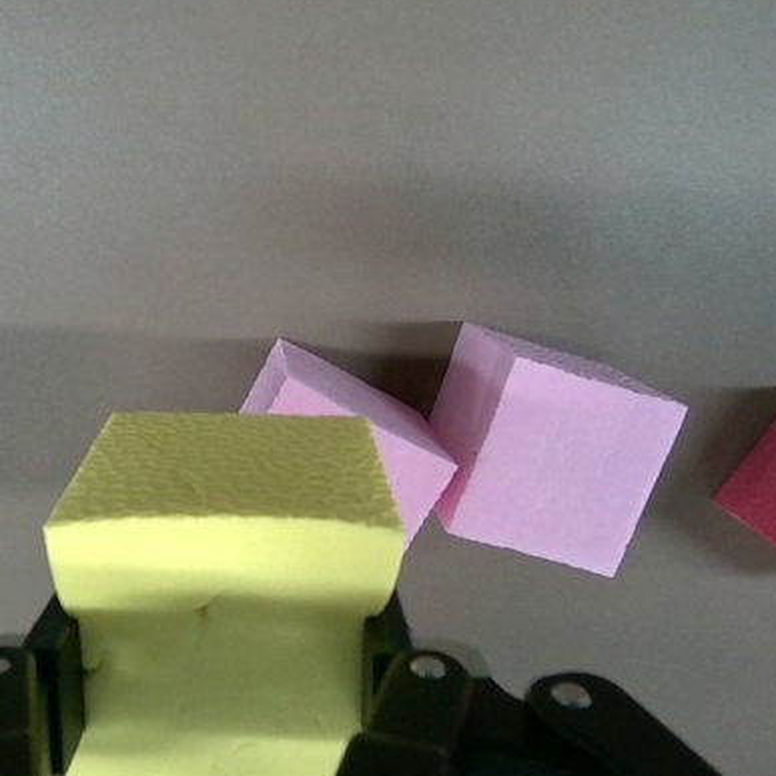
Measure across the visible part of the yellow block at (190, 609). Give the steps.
Physical span ≈ 5.3 cm
Opposite edges: (69, 609), (377, 609)
Apparent span = 377 - 69 = 308 px
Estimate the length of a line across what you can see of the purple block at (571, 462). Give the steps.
Physical span ≈ 7.8 cm
Opposite edges: (430, 419), (650, 487)
Apparent span = sqrt((650 - 430)^2 + (487 - 419)^2) = 230 px
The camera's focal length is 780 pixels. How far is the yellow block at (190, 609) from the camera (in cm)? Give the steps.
Depth = focal length * physical span / apparent span = 780 * 5.3 / 308 = 13.4 cm
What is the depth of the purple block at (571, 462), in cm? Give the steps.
Depth = focal length * physical span / apparent span = 780 * 7.8 / 230 = 26.5 cm
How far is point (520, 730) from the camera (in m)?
0.108
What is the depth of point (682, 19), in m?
0.279
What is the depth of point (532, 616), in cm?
32.8
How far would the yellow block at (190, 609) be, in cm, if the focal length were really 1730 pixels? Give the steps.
Depth = focal length * physical span / apparent span = 1730 * 5.3 / 308 = 29.8 cm
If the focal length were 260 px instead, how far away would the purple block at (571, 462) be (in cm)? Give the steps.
Depth = focal length * physical span / apparent span = 260 * 7.8 / 230 = 8.8 cm
